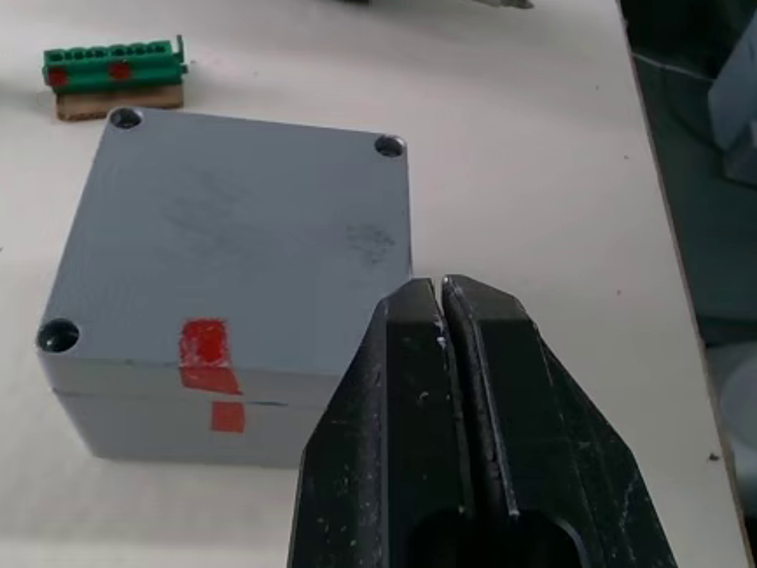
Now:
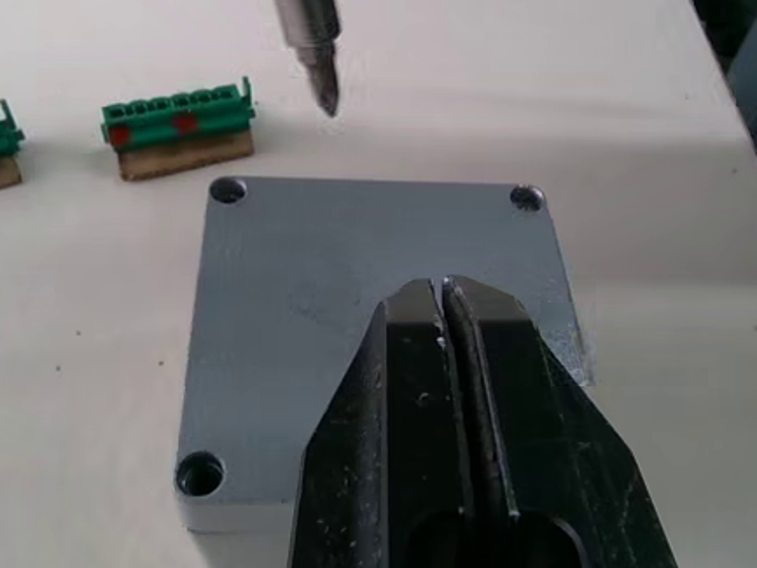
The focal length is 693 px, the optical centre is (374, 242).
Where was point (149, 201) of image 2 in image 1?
[80, 140]
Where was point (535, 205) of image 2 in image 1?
[397, 153]
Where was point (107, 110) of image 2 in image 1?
[48, 54]
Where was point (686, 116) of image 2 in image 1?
[593, 106]
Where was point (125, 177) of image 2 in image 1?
[61, 116]
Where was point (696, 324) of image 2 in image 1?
[565, 287]
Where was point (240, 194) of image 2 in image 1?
[136, 122]
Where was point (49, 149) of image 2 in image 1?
out of view
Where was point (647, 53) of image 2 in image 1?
[568, 47]
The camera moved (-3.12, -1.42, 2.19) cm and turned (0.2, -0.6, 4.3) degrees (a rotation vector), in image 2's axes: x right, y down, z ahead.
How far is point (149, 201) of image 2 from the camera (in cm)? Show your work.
In image 1: (80, 140)
Lens distortion: small
Without the rotation = (80, 140) rotated by (-0.2, 0.6, -4.3) degrees = (82, 165)
Parallax in x = 82 − 149 = -67 px
Pixels from centre = 82 − 374 = -292 px
Depth = (focal length × move right − pixels from centre × move ahead) / parallax = (693 × (-3.12) − (-292) × 2.19) / (-67) = (-2162.16 − (-639.48)) / (-67) = -1522.68 / (-67) = 22.7 cm
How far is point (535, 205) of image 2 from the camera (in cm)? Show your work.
In image 1: (397, 153)
Lens distortion: small
Without the rotation = (397, 153) rotated by (-0.2, 0.6, -4.3) degrees = (398, 154)
Parallax in x = 398 − 535 = -137 px
Pixels from centre = 398 − 374 = 24 px
Depth = (focal length × move right − pixels from centre × move ahead) / parallax = (693 × (-3.12) − 24 × 2.19) / (-137) = (-2162.16 − 52.56) / (-137) = -2214.72 / (-137) = 16.2 cm
